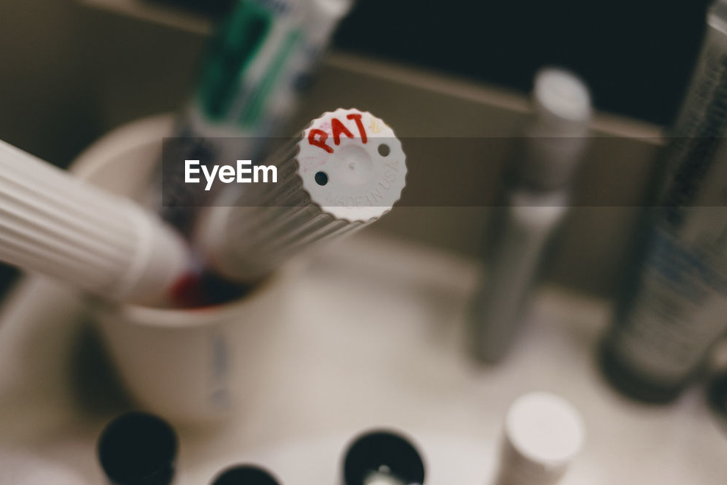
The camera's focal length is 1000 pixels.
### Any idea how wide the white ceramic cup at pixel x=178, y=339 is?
6.4 cm

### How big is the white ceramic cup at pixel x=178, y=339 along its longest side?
10.4 cm

